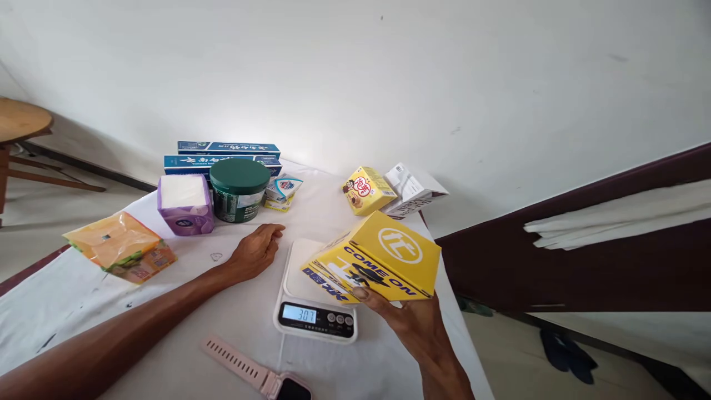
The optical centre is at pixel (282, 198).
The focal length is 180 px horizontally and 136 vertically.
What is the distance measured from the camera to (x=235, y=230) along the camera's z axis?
0.382m

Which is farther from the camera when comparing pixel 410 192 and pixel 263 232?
pixel 410 192

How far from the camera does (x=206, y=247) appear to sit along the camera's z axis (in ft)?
1.115

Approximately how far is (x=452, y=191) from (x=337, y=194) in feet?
1.769

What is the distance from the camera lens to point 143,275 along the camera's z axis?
0.254 m

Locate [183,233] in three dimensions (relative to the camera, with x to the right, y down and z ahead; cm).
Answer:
(-18.8, 8.7, 33.8)

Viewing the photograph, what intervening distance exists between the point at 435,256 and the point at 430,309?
0.263 feet

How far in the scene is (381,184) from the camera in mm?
457

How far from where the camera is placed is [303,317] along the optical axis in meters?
0.274

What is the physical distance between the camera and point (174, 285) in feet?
0.902

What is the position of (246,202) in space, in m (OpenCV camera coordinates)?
(-0.066, 0.010, 0.326)

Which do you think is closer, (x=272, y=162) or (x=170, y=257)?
(x=170, y=257)

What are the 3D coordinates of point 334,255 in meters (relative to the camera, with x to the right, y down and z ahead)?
(0.066, 0.098, 0.228)

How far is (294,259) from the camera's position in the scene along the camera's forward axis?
1.063ft

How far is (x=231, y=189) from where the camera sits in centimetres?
28.5

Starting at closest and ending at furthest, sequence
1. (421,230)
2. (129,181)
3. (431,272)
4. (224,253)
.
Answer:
(431,272)
(224,253)
(421,230)
(129,181)

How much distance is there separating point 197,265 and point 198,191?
0.171m

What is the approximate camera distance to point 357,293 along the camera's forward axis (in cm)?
21.2

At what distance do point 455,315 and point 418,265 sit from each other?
1.079 ft

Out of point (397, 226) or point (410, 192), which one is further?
point (410, 192)

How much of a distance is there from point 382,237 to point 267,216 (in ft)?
0.877

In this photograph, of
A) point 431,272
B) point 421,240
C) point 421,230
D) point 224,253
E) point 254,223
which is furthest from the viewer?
point 421,230

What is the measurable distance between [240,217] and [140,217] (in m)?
0.186
